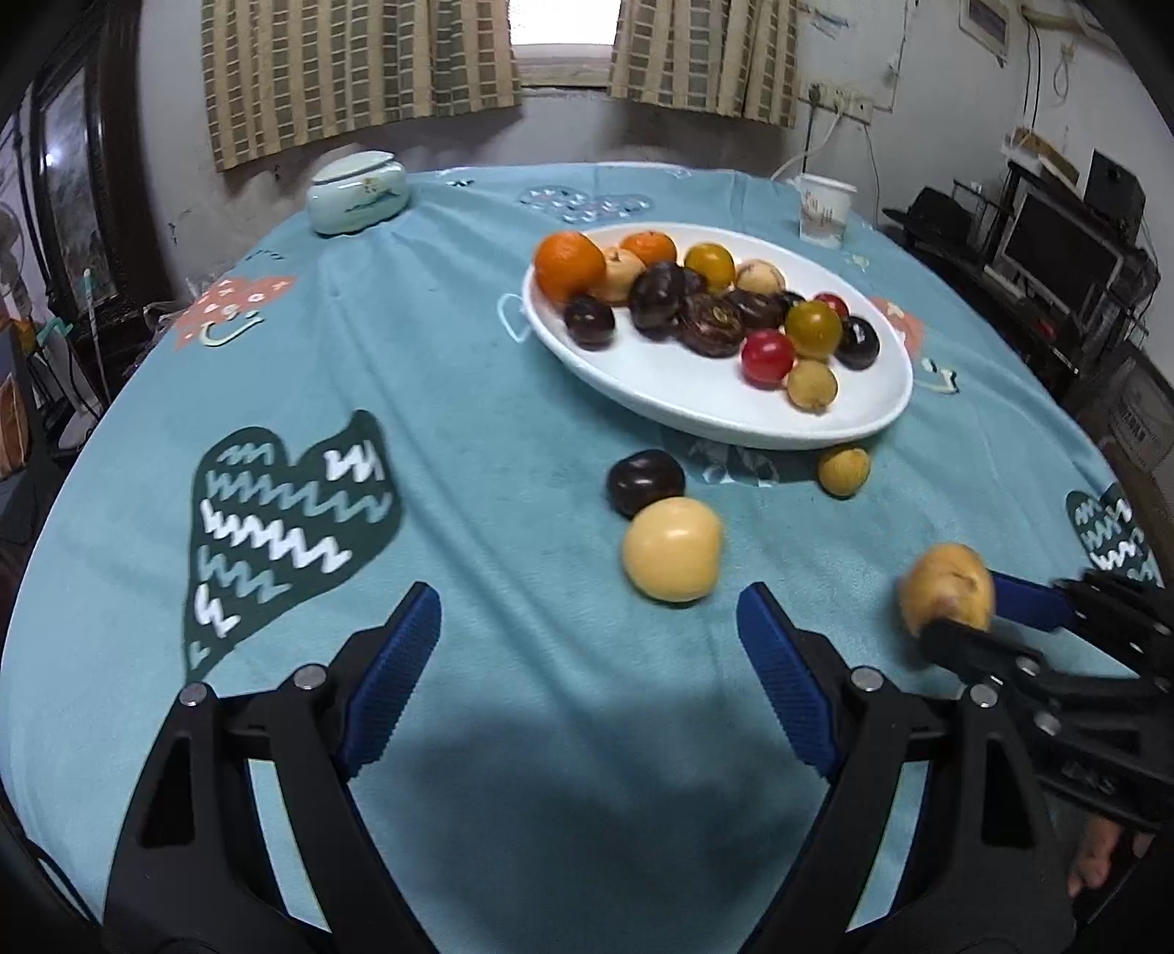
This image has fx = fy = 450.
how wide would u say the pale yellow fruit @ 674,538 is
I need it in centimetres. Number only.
3.5

